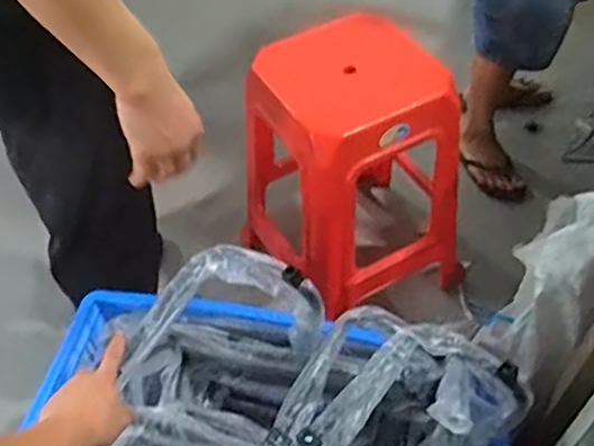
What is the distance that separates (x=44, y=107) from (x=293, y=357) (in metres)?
0.470

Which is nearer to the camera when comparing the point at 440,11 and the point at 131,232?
the point at 131,232

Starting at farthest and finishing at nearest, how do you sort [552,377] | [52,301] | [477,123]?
1. [477,123]
2. [52,301]
3. [552,377]

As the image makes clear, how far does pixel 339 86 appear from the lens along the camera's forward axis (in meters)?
1.098

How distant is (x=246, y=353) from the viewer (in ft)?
2.963

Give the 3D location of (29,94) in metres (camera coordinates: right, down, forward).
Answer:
(-0.322, -0.155, 0.769)

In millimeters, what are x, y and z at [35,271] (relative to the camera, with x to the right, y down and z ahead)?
(-600, 112, 1462)

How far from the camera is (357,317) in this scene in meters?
0.839

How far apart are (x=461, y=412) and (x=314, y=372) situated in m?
0.206

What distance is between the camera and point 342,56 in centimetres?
113.2

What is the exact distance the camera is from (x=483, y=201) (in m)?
1.640

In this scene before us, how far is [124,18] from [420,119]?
629mm

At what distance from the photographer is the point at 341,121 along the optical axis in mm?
1055

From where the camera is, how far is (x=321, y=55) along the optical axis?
3.737 feet

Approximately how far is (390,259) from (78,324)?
61.2 cm

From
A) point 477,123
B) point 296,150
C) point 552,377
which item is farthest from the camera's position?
point 477,123

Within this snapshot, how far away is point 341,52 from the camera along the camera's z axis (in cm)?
114.0

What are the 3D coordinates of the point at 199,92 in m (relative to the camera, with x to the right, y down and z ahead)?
(-0.274, -0.365, 1.799)

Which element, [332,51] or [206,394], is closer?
[206,394]

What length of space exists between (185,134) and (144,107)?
0.197 ft

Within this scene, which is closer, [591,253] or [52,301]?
[591,253]

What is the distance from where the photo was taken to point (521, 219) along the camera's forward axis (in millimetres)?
1562

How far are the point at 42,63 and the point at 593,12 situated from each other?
154.3 cm
